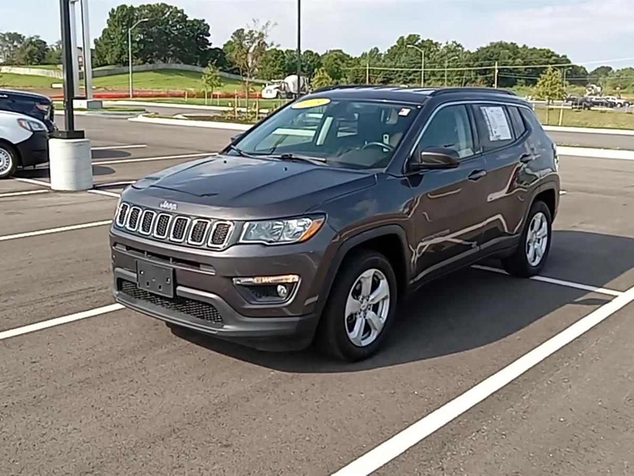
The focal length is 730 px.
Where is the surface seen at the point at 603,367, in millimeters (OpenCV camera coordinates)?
(1920, 869, 4898)

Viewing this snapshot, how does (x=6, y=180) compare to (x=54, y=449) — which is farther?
(x=6, y=180)

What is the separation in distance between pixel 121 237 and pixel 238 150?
1500 millimetres

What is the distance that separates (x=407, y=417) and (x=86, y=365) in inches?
82.1

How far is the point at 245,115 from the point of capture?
112 feet

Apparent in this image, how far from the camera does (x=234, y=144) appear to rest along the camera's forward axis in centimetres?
600

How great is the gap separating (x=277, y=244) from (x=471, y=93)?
284 cm

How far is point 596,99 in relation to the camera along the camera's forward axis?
229ft

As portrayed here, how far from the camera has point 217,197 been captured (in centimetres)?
444

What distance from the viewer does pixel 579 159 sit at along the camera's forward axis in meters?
20.1

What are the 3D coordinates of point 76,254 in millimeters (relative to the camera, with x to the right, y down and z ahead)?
(-2503, 173, 7562)

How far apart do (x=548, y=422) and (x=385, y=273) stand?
1.41 meters

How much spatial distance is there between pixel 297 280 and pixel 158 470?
4.44ft

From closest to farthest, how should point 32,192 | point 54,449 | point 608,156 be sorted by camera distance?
point 54,449 → point 32,192 → point 608,156

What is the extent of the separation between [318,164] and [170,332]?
162cm

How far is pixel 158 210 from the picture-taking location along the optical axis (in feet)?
14.8

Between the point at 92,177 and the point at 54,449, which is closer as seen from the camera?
the point at 54,449

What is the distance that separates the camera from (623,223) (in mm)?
10347

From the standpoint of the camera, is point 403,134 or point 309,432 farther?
point 403,134

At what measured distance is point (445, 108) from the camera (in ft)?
18.9

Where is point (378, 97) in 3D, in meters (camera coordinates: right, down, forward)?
(0.49, -1.13, 5.84)

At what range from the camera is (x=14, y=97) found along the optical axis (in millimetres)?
16695

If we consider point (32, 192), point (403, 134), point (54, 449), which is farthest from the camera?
point (32, 192)
